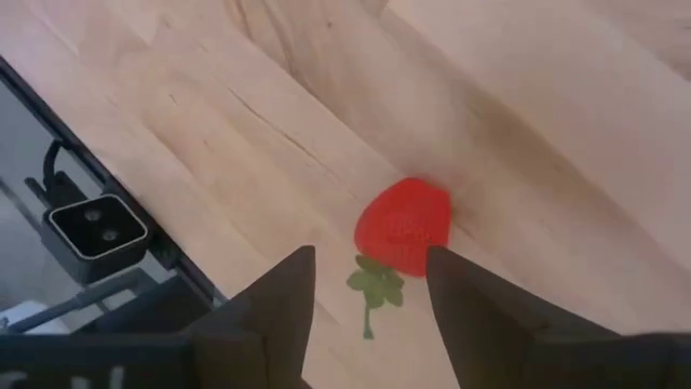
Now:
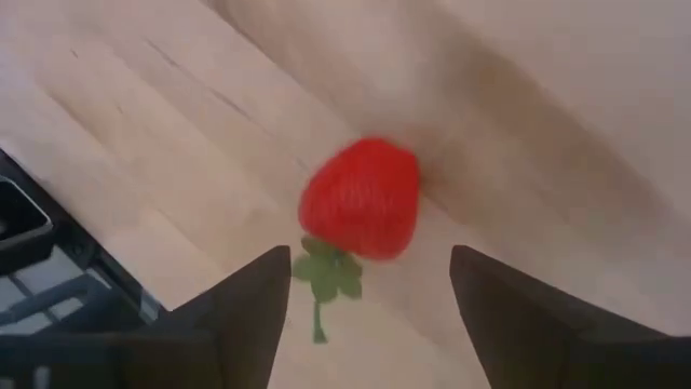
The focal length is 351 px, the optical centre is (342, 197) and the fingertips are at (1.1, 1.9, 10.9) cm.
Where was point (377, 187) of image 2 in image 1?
[418, 219]
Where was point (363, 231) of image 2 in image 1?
[406, 253]
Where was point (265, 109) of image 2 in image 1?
[326, 151]
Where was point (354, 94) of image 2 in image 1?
[399, 142]
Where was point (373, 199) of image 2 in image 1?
[415, 228]
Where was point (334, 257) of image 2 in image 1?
[381, 272]
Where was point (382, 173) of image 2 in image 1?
[422, 208]
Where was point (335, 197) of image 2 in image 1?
[385, 226]
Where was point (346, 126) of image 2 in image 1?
[392, 167]
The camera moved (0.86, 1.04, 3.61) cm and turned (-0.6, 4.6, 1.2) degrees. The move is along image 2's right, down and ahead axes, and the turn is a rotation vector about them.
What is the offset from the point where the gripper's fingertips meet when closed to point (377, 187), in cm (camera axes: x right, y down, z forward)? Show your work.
Same point in image 1: (418, 219)
Lens distortion: small
Without the rotation = (418, 219) rotated by (0.6, -4.6, -1.2) degrees = (389, 214)
Disparity in y = 214 - 187 = 27 px
Pixels from centre = 214 - 197 = 17 px
Depth = (focal length * move down - pixels from centre * move ahead) / disparity = (351 * 1.04 - 17 * 3.61) / 27 = (365.04 - 61.37) / 27 = 303.67 / 27 = 11.2 cm
Right of the camera = (x - centre x) * depth / focal length = (377 - 342) * 11.2 / 351 = 1.1 cm
Down from the camera = (y - centre y) * depth / focal length = (187 - 197) * 11.2 / 351 = -0.3 cm
Offset = (right, down, depth) - fingertips = (1.1, -0.3, 11.2) - (1.1, 1.9, 10.9) = (0.0, -2.2, 0.3) cm
Would the fingertips close on that exact spot? no
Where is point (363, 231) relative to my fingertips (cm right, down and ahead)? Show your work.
Same point in image 1: (406, 253)
Lens distortion: small
Without the rotation = (406, 253) rotated by (0.6, -4.6, -1.2) degrees = (378, 248)
Disparity in y = 248 - 231 = 17 px
Pixels from centre = 248 - 197 = 51 px
Depth = (focal length * move down - pixels from centre * move ahead) / disparity = (351 * 1.04 - 51 * 3.61) / 17 = (365.04 - 184.11) / 17 = 180.93 / 17 = 10.6 cm
Right of the camera = (x - centre x) * depth / focal length = (363 - 342) * 10.6 / 351 = 0.6 cm
Down from the camera = (y - centre y) * depth / focal length = (231 - 197) * 10.6 / 351 = 1.0 cm
Offset = (right, down, depth) - fingertips = (0.6, 1.0, 10.6) - (1.1, 1.9, 10.9) = (-0.5, -0.9, -0.3) cm
Would the fingertips close on that exact spot? yes
